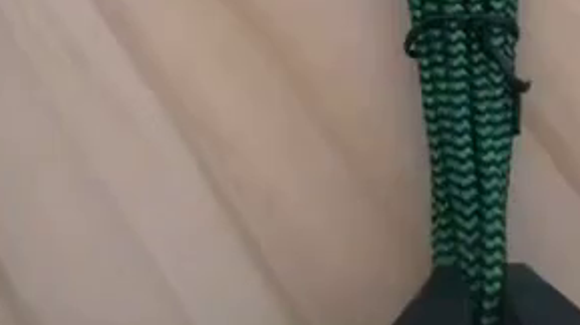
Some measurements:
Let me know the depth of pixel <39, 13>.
Approximately 13.6 cm.
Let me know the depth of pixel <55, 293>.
Approximately 12.1 cm.
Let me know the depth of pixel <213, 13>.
Approximately 13.1 cm.
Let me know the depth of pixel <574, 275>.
Approximately 10.9 cm.
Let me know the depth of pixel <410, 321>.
Approximately 8.0 cm.
